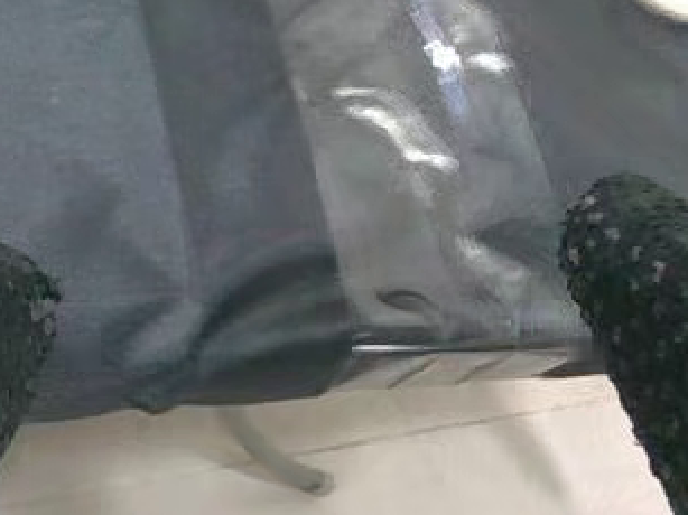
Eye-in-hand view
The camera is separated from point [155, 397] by 15 centimetres.
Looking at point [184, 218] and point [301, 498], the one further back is point [301, 498].
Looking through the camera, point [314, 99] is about 19 centimetres away.
